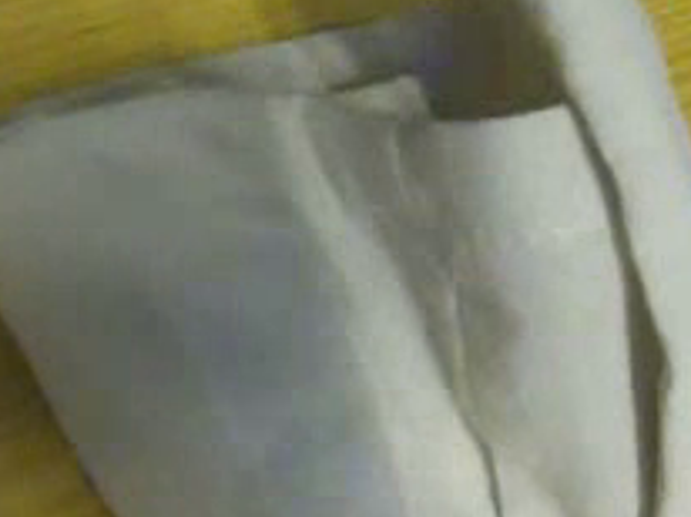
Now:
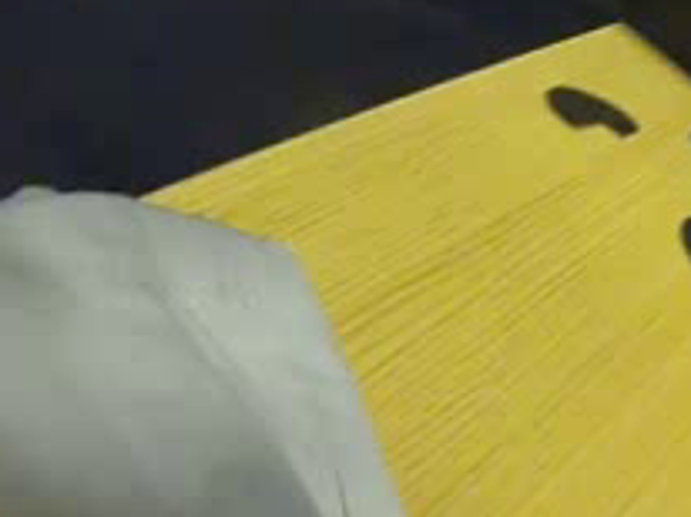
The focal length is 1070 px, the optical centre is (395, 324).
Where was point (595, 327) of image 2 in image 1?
out of view
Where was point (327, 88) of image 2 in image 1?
out of view
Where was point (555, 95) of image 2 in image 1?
out of view
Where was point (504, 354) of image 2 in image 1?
out of view
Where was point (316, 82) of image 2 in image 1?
out of view
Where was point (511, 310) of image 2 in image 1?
out of view
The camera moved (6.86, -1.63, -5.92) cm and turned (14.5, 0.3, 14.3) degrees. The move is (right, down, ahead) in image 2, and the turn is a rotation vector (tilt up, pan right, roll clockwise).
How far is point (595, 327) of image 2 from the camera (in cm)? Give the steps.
In image 1: out of view, so can't triangulate
Depth ≈ 36.8 cm
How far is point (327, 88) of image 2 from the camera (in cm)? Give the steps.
In image 1: out of view, so can't triangulate
Depth ≈ 58.3 cm
